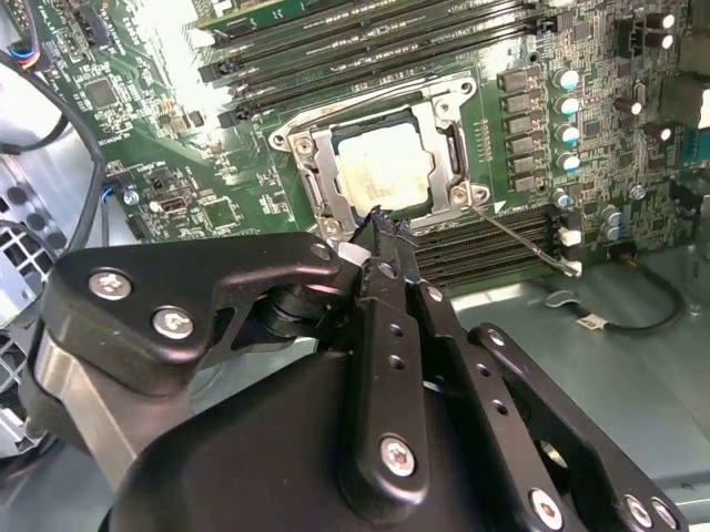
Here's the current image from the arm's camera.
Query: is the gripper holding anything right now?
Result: it doesn't look like it's clearly holding anything, though its fingertips are close to the processor socket.
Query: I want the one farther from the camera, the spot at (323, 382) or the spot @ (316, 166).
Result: The spot @ (316, 166).
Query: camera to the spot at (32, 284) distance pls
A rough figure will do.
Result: 25 cm.
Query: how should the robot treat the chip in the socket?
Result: handle it gently by its edges and avoid touching any contacts or pins underneath.
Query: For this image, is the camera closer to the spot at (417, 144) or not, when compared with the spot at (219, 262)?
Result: No.
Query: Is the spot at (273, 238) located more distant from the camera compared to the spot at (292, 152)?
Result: No.
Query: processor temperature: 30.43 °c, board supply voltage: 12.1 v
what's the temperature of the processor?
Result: the processor is at 30.43 °c.
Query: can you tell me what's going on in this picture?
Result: a black robotic hand is reaching over a green computer motherboard with a processor in a metal socket and memory slots on either side of it.
